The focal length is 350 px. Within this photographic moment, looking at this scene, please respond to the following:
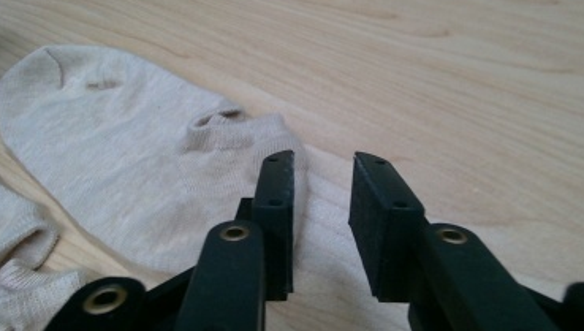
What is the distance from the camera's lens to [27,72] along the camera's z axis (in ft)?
0.65

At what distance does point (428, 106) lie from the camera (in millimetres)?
168

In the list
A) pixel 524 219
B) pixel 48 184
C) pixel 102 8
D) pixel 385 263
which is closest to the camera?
pixel 385 263

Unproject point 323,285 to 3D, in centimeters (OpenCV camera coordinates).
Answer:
(1.1, 4.3, 12.3)

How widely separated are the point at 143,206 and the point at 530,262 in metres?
0.15

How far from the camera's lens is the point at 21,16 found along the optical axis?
237mm

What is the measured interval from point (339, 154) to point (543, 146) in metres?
0.09

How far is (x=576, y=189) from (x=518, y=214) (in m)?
0.03

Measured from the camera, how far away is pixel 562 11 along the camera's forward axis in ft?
0.68

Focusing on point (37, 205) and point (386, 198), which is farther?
point (37, 205)

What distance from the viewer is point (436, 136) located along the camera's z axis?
0.517ft

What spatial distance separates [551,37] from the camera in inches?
7.62

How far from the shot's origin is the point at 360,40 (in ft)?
0.66

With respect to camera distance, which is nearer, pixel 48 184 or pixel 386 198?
pixel 386 198

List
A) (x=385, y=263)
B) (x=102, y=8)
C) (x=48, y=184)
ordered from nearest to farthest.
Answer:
(x=385, y=263) → (x=48, y=184) → (x=102, y=8)

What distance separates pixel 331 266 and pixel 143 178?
9.0 cm

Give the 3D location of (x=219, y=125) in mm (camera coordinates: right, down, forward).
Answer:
(-33, -18, 159)

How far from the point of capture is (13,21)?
0.23 m

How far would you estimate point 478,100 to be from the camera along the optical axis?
0.555ft

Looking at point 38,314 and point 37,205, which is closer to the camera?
point 38,314

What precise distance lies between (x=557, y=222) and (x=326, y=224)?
9.0 centimetres

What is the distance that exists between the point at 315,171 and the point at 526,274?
0.09 meters

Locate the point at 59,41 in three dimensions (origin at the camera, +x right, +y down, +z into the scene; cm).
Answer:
(-14.7, -7.8, 21.7)
